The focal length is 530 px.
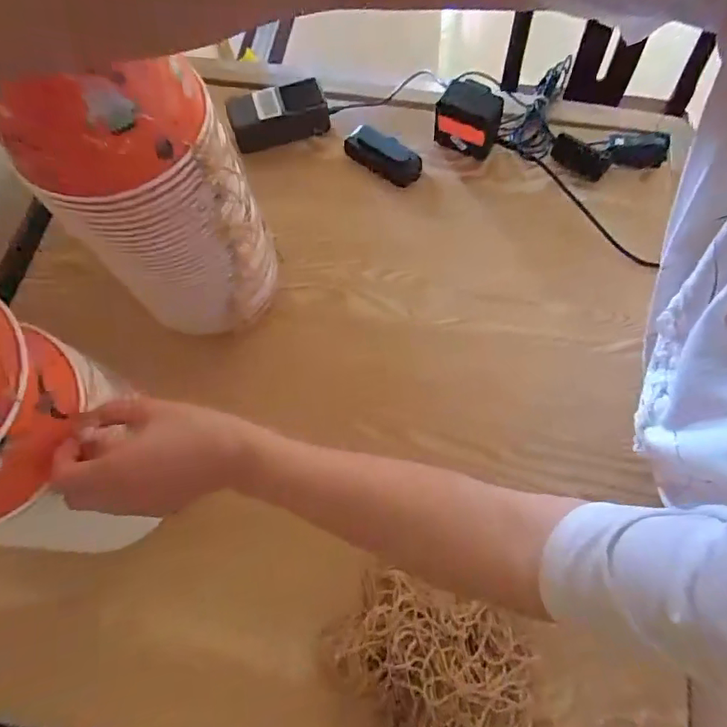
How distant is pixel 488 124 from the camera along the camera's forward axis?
2.207ft

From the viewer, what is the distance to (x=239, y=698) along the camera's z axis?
487 mm

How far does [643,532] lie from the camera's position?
272 millimetres

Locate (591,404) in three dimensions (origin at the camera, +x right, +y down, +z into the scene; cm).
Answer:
(25.9, 4.6, 58.0)

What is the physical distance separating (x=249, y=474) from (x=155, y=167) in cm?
24.5

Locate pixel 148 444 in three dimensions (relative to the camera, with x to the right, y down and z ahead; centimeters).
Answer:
(-13.9, 5.3, 35.1)

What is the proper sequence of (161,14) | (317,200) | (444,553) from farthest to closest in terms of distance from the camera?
(317,200)
(444,553)
(161,14)

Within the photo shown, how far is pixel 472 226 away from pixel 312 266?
0.701ft

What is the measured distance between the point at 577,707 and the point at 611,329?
396mm

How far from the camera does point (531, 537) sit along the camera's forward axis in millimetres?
361

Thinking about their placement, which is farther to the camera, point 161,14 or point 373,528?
point 373,528

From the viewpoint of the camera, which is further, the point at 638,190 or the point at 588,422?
the point at 638,190

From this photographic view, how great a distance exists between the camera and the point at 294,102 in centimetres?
69.5

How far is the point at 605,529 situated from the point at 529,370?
343mm

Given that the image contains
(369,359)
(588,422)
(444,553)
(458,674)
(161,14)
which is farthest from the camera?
(369,359)

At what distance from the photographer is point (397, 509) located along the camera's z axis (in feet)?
1.251

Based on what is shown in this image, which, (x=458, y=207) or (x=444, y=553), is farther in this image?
(x=458, y=207)

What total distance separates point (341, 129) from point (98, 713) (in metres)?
0.711

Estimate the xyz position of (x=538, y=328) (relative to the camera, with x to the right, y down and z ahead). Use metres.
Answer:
(0.215, -0.043, 0.628)

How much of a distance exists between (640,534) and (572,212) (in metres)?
0.507

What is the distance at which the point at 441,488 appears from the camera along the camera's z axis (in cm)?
38.5

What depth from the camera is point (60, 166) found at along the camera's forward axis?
38.8cm

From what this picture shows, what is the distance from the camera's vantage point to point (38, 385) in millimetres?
364
